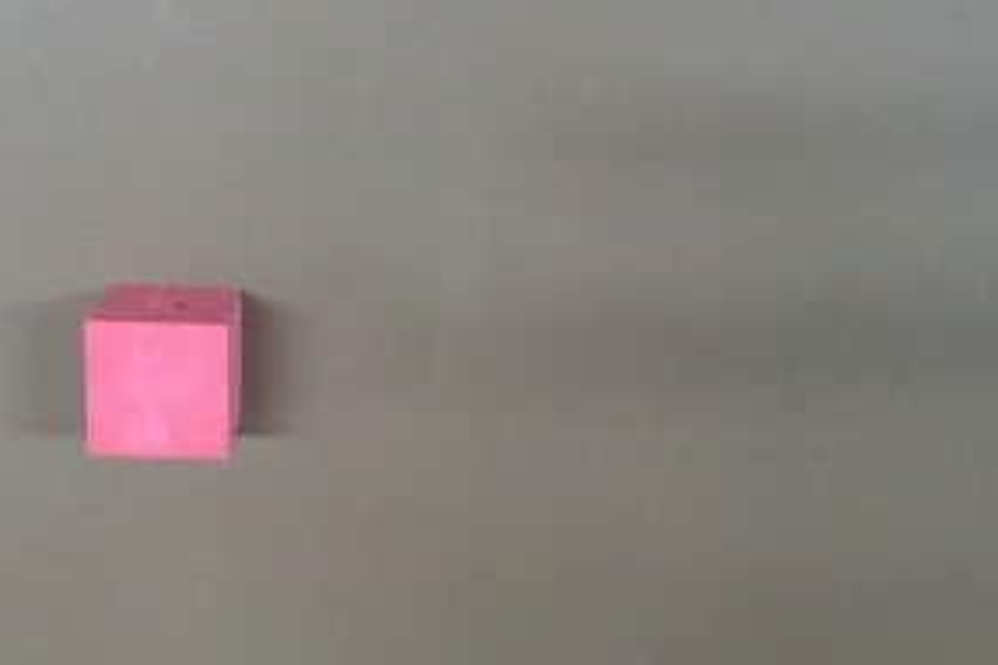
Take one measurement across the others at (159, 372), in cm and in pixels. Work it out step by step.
True size ≈ 6.6 cm
Edge pixels: (85, 372), (243, 372)
Apparent size = 243 - 85 = 158 px
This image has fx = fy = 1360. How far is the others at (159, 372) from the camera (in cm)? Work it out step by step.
Depth = focal length * true size / apparent size = 1360 * 6.6 / 158 = 56.8 cm
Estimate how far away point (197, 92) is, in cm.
59.7
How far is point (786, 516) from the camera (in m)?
0.633
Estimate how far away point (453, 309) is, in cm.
61.6
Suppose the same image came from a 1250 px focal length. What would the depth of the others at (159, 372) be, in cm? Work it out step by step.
Depth = focal length * true size / apparent size = 1250 * 6.6 / 158 = 52.2 cm
